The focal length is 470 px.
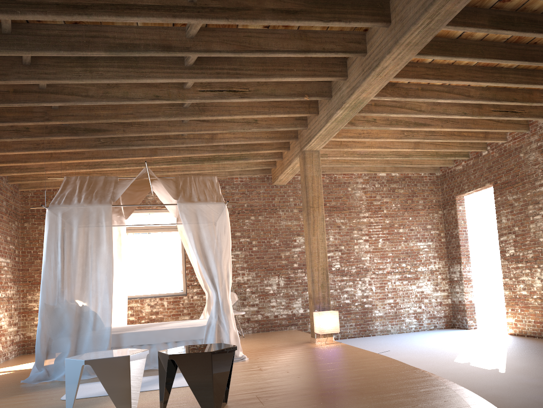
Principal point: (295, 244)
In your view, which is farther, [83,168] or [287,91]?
[83,168]

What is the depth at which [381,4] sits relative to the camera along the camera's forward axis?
451 cm

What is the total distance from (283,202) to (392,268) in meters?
2.93

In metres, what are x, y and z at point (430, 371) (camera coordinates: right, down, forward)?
(1.78, 1.65, 6.12)

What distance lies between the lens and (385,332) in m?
10.5

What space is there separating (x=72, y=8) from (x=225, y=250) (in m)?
3.33

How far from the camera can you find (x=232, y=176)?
9948mm

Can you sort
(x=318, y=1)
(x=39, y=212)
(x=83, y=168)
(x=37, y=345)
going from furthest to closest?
(x=39, y=212) → (x=83, y=168) → (x=37, y=345) → (x=318, y=1)

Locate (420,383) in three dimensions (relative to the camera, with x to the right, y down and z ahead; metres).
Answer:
(1.10, 1.21, 4.08)

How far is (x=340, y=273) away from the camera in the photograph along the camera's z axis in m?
10.4

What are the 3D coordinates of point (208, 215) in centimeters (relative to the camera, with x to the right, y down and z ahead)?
(-116, -39, 627)

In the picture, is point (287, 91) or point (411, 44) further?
point (287, 91)

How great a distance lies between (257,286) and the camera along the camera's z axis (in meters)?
9.89

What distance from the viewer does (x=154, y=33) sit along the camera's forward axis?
14.8 ft

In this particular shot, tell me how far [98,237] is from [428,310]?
25.0 feet

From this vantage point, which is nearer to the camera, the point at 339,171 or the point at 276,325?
the point at 276,325

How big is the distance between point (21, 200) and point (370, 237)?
720 centimetres

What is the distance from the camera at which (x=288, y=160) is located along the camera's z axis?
8603mm

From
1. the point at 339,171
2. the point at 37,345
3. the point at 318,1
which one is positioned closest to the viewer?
the point at 318,1

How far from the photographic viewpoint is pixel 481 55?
5.45 metres

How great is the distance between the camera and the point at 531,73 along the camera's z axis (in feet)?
20.8

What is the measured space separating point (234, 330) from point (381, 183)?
6004mm

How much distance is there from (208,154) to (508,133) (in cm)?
566
